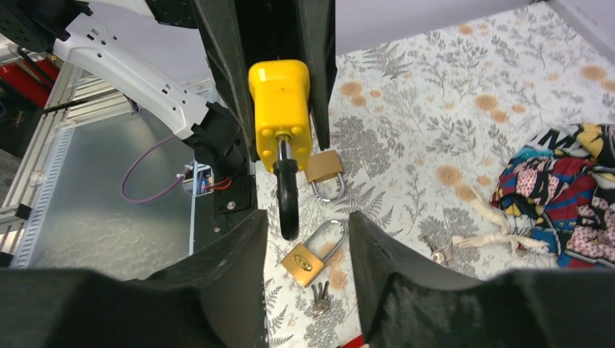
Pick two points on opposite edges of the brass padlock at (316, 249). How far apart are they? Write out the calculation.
Real size ≈ 4.8 cm
Edge pixels: (306, 239), (327, 260)
Size in the image = √((327 − 306)² + (260 − 239)²) = 30 px
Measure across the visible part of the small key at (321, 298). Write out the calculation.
Real size ≈ 4.4 cm
Edge pixels: (320, 282), (322, 314)
Size in the image = √((322 − 320)² + (314 − 282)²) = 32 px
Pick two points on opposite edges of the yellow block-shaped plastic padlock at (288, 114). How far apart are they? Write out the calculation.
Real size ≈ 2.3 cm
Edge pixels: (255, 117), (308, 113)
Size in the image = √((308 − 255)² + (117 − 113)²) = 53 px
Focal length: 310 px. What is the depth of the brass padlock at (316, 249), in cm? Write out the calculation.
Distance = focal length × real size / size in the image = 310 × 4.8 / 30 = 49.6 cm
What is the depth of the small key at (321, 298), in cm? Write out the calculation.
Distance = focal length × real size / size in the image = 310 × 4.4 / 32 = 42.6 cm
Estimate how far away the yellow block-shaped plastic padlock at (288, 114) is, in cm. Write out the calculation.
Distance = focal length × real size / size in the image = 310 × 2.3 / 53 = 13.5 cm
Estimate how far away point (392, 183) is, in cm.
53.9
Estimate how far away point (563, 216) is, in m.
0.424
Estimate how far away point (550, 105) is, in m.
0.559
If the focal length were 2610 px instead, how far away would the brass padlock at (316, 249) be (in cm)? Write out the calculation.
Distance = focal length × real size / size in the image = 2610 × 4.8 / 30 = 417.6 cm
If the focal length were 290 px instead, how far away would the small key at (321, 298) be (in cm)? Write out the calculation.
Distance = focal length × real size / size in the image = 290 × 4.4 / 32 = 39.9 cm
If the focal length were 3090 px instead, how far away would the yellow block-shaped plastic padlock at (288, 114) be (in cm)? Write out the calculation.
Distance = focal length × real size / size in the image = 3090 × 2.3 / 53 = 134.1 cm
